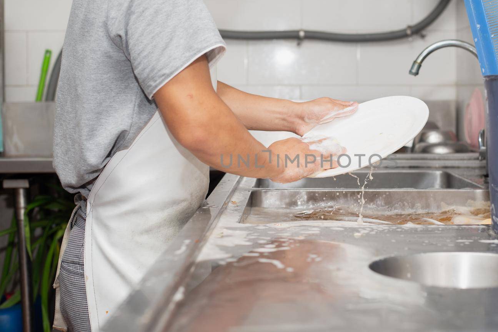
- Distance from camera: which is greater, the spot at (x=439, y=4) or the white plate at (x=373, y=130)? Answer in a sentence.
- Of the spot at (x=439, y=4) and the white plate at (x=373, y=130), the more remote from the camera is the spot at (x=439, y=4).
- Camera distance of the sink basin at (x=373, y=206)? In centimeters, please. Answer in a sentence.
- Measured from the camera, the sink basin at (x=373, y=206) is 192.0cm away.
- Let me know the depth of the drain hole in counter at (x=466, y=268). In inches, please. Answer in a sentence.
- Measured from the camera, the drain hole in counter at (x=466, y=268) is 52.7in away.
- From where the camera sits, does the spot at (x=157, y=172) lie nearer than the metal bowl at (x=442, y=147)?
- Yes
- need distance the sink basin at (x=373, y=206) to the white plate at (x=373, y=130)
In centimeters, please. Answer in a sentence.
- As the crow flies, the sink basin at (x=373, y=206) to the white plate at (x=373, y=130) is 24.8cm.
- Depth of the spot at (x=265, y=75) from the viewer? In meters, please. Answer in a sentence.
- Relative to the camera, the spot at (x=265, y=75) sits at a depth of 3.083m.
